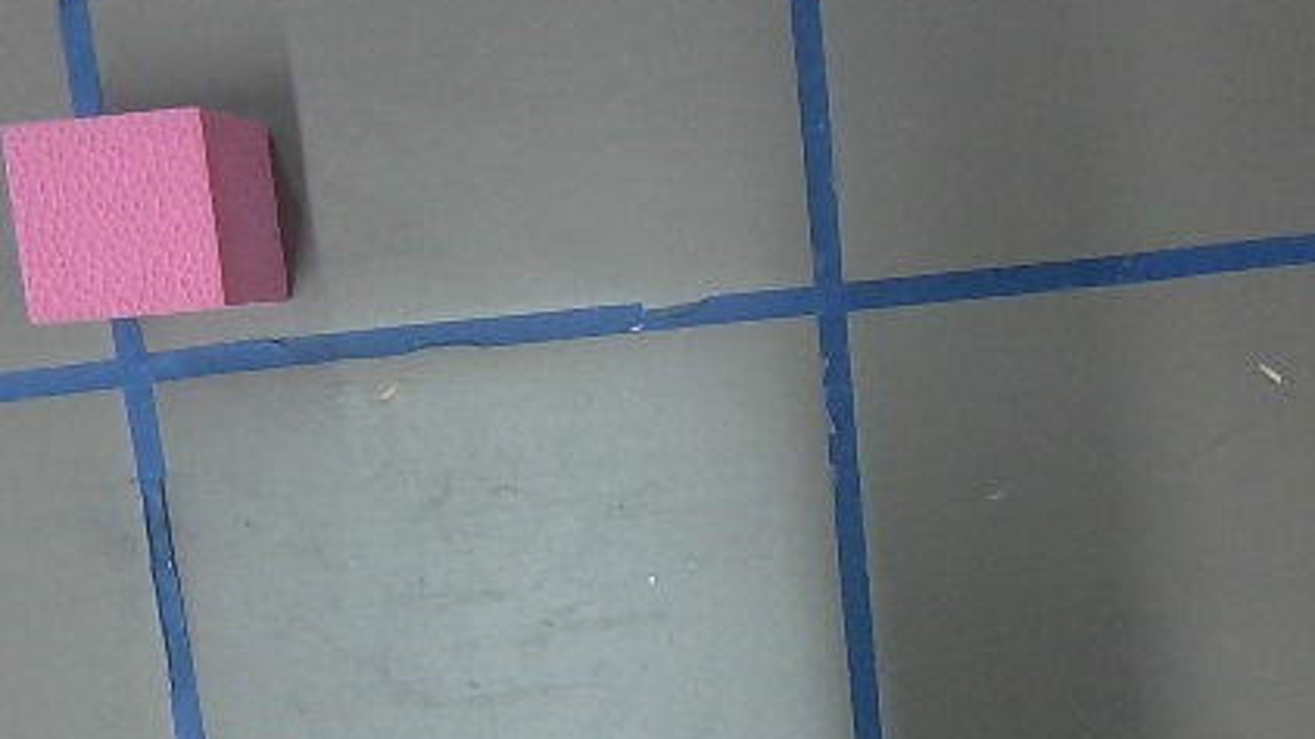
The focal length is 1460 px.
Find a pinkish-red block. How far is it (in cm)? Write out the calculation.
Location: (141, 210)
Edge pixels: (17, 225), (275, 201)
Size in pixels = sqrt((275 - 17)^2 + (225 - 201)^2) = 259 px
Real size: about 7.7 cm
Distance from the camera = focal length * real size / size in pixels = 1460 * 7.7 / 259 = 43.4 cm
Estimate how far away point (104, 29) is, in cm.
48.2
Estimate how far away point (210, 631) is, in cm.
51.5
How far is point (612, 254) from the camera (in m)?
0.493
